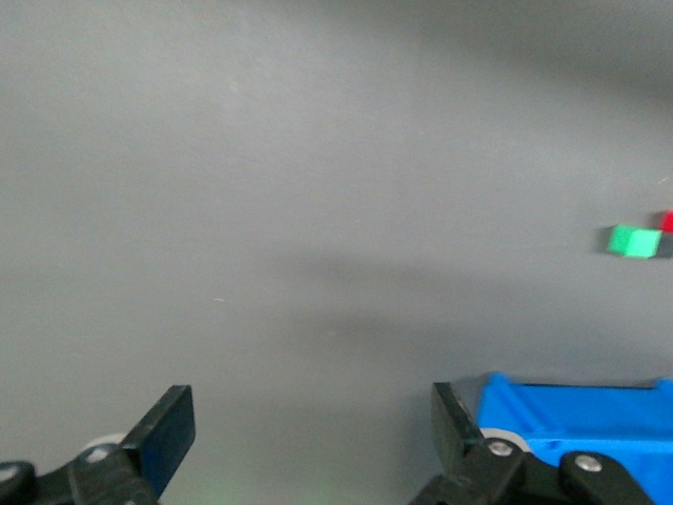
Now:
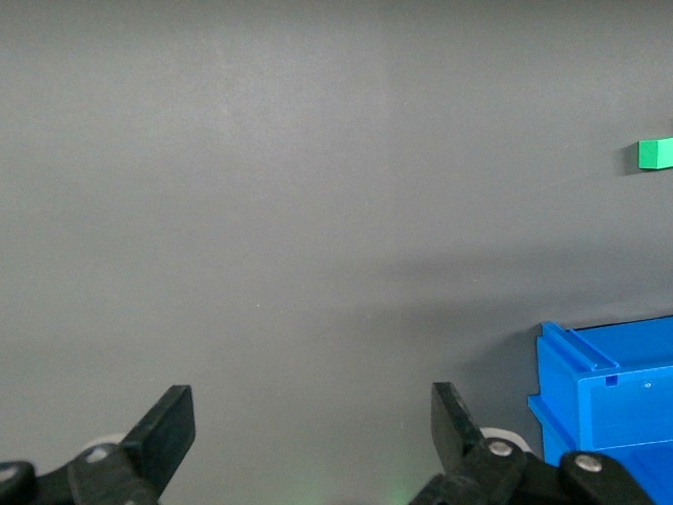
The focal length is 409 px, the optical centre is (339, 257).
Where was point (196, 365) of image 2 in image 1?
[133, 348]
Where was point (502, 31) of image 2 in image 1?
[526, 89]
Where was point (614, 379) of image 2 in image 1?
[557, 445]
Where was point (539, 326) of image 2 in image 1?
[487, 376]
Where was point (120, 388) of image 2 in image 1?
[37, 358]
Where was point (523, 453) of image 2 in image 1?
on the gripper
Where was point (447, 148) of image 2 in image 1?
[448, 187]
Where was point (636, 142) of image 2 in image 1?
[614, 226]
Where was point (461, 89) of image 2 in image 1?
[475, 134]
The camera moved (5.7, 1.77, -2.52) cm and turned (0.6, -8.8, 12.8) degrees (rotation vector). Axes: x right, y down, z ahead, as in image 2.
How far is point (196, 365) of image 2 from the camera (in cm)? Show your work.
Same point in image 1: (133, 348)
Lens distortion: small
With the camera's turn undone = (133, 348) rotated by (-0.6, 8.8, -12.8) degrees = (229, 381)
Shift in x = 229 − 196 = 33 px
Pixels from centre = 229 − 339 = -110 px
Depth = (focal length × move right − pixels from centre × move ahead) ÷ shift = (409 × 5.7 − (-110) × (-2.52)) ÷ 33 = (2331.3 − 277.2) ÷ 33 = 2054.1 ÷ 33 = 62.2 cm
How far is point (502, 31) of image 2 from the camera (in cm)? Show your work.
Same point in image 1: (526, 89)
Lens distortion: small
With the camera's turn undone = (526, 89) rotated by (-0.6, 8.8, -12.8) degrees = (560, 34)
Shift in x = 560 − 502 = 58 px
Pixels from centre = 560 − 339 = 221 px
Depth = (focal length × move right − pixels from centre × move ahead) ÷ shift = (409 × 5.7 − 221 × (-2.52)) ÷ 58 = (2331.3 − (-556.92)) ÷ 58 = 2888.22 ÷ 58 = 49.8 cm
